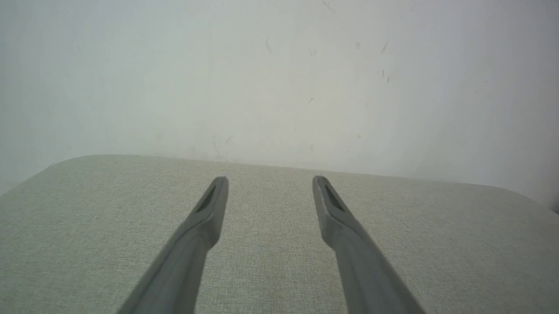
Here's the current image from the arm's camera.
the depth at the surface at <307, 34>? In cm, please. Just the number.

48.4

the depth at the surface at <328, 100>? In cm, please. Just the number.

56.0

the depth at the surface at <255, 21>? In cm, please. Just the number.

46.9

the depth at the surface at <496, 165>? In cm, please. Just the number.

67.5

